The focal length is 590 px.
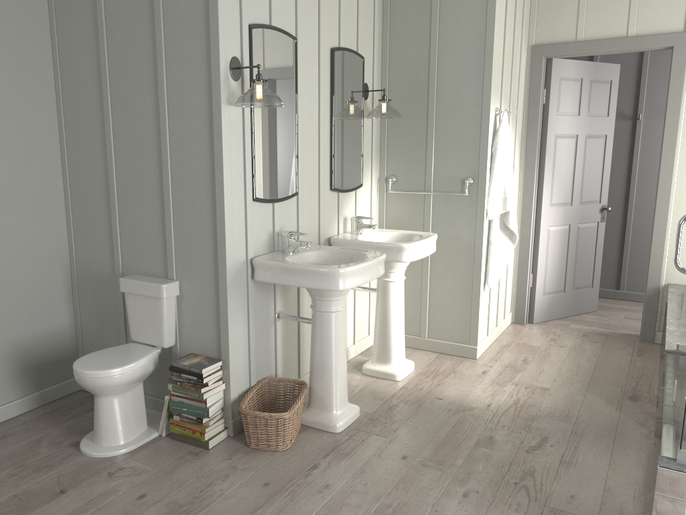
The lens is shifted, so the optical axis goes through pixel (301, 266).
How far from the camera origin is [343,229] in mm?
3852

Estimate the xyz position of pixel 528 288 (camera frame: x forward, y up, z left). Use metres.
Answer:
(4.86, -0.18, -1.86)

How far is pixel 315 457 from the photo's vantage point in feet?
9.24

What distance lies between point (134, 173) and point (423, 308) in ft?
7.33

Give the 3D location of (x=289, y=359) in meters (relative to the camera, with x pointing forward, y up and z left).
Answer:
(3.44, -0.54, 0.07)

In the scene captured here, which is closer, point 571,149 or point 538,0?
point 538,0

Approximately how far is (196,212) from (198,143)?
335 millimetres

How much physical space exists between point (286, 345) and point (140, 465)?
3.39 feet

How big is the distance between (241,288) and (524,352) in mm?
2332

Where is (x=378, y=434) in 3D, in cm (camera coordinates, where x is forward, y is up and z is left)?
(304, -86, -39)

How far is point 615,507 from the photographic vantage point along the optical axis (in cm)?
241

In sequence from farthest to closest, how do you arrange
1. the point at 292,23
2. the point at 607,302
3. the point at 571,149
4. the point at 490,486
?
the point at 607,302 → the point at 571,149 → the point at 292,23 → the point at 490,486

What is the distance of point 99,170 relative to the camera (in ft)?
10.6

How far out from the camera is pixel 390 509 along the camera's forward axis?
2.41 meters

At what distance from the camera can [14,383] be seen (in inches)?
128

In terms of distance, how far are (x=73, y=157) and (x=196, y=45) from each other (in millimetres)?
1070

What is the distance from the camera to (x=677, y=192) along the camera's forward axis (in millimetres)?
4187

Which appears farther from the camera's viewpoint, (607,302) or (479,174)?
(607,302)

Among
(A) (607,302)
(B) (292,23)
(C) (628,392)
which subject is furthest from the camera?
(A) (607,302)

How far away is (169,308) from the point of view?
9.85 feet

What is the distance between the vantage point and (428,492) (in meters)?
2.53

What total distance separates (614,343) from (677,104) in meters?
1.74

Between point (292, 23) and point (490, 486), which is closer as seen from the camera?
point (490, 486)
